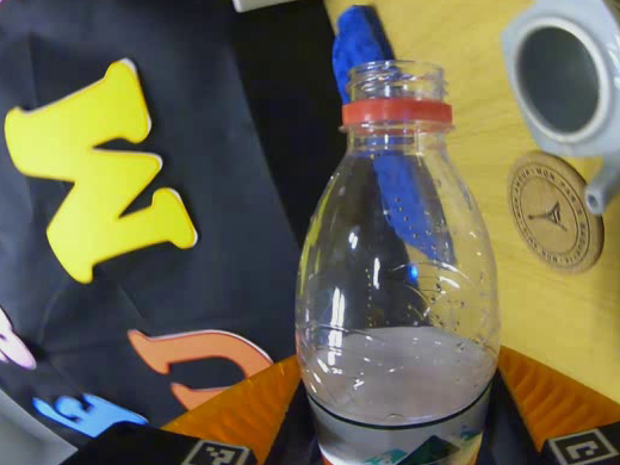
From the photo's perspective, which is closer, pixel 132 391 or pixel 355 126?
pixel 355 126

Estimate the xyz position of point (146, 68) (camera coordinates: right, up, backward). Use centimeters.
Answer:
(-27.7, 27.7, -51.7)

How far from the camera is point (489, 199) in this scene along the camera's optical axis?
0.317 meters

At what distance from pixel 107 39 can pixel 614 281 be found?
2.407 feet

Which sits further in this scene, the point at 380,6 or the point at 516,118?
the point at 380,6

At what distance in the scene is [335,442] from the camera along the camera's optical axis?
91 mm

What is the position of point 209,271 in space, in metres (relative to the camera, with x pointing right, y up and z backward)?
(-0.173, -0.076, -0.634)

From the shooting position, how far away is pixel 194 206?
0.596m

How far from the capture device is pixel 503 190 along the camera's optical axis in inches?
11.21

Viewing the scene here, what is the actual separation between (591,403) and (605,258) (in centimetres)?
16.6

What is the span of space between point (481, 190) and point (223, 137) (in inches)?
15.50

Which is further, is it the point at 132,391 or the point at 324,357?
the point at 132,391

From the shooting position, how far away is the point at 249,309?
655mm

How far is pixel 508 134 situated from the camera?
0.797ft

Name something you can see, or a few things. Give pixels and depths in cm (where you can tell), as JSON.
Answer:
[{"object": "white teapot", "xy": [600, 72]}, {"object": "round wooden coaster", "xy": [555, 212], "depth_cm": 22.3}]

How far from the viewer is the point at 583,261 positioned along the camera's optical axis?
21.0 cm

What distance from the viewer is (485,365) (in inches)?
3.35

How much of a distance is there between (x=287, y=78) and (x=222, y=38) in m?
0.130
